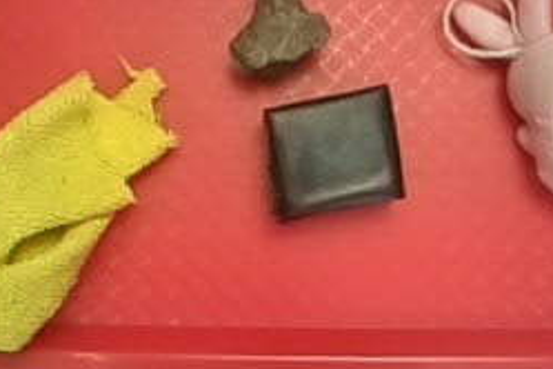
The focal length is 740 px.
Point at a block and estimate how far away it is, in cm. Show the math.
Position in the image: (334, 152)
Edge pixels: (270, 164), (399, 140)
Apparent span = sqrt((399 - 270)**2 + (164 - 140)**2) = 131 px
True span ~ 4.8 cm
Distance = focal length * true span / apparent span = 740 * 4.8 / 131 = 27.1 cm
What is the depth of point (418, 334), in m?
0.284
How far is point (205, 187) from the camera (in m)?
0.288
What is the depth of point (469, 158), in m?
0.293
